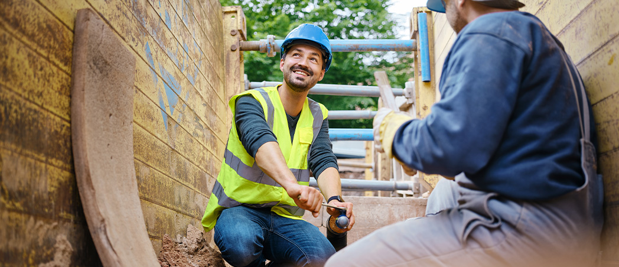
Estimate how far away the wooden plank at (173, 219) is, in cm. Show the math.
Edges: (141, 205), (200, 226)
Physical span ≈ 31.5 cm
Apparent span = sqrt((200 - 141)^2 + (226 - 205)^2) = 63 px
Focal length ≈ 470 px
Distance from the camera = focal length * physical span / apparent span = 470 * 31.5 / 63 = 235.0 cm
